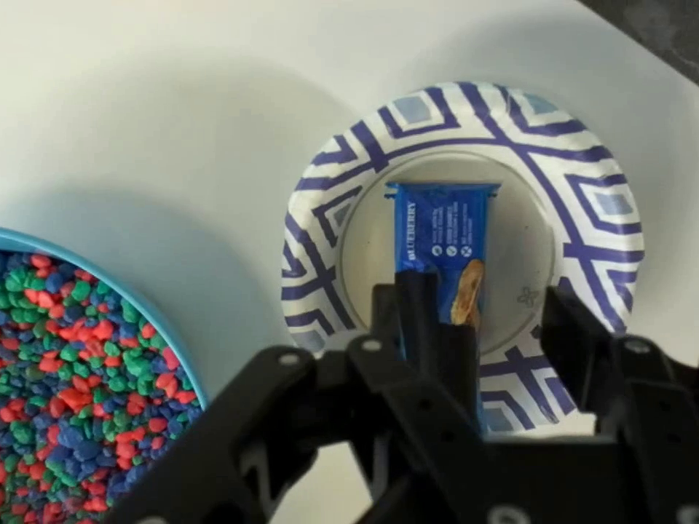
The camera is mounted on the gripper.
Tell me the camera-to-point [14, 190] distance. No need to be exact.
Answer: 246 mm
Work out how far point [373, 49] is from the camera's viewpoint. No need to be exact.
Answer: 229 mm
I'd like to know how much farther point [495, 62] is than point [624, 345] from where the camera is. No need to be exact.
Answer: 106 mm
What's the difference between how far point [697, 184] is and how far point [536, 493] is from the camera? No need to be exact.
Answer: 156 mm
